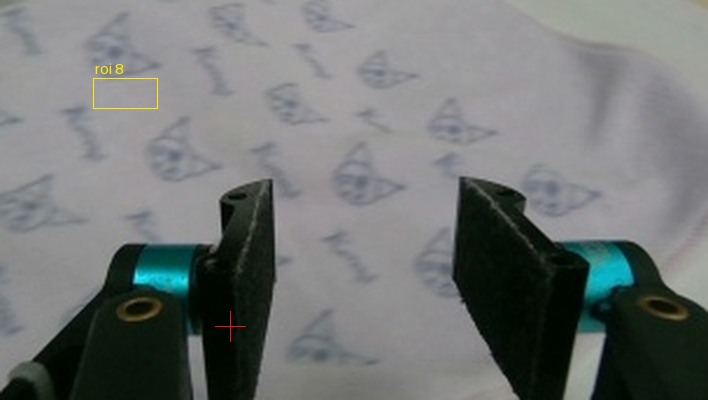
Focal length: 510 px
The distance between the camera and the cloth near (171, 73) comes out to 0.263m.
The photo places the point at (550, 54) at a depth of 0.278m.
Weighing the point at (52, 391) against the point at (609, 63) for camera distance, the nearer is the point at (52, 391).
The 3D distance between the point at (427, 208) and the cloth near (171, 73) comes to 0.154m.
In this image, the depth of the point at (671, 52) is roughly 0.283m.
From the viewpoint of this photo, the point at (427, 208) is 0.216m away.
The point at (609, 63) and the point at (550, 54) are 0.029m apart.
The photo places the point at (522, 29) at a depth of 0.290m.
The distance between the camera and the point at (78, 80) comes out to 0.258m.
